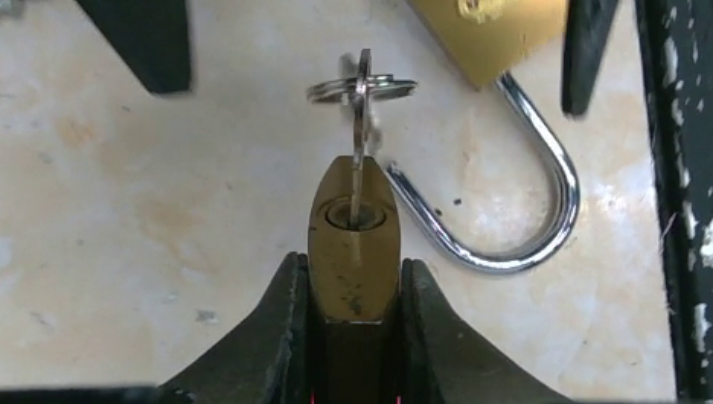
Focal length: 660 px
From the surface at (498, 342), how far is the surface at (451, 328), in millimetres?
Answer: 147 mm
distance camera the surface at (3, 185)
(in millimetres)
Answer: 249 mm
How far is the surface at (214, 11) located from the surface at (3, 185), in millimetres?
Answer: 104 mm
Which is the more faraway one, the surface at (214, 11) or the surface at (451, 328)?
Answer: the surface at (214, 11)
Let me check the distance from the surface at (701, 363) to the surface at (710, 99). (in millimetres)
Answer: 92 mm
the depth at the surface at (707, 90), in millimetres?
Answer: 224 mm
Depth estimate for the surface at (498, 342), please. (in millimetres)
Answer: 235 mm
Is the surface at (701, 363) more than 110 mm from where the picture was taken?
Answer: yes
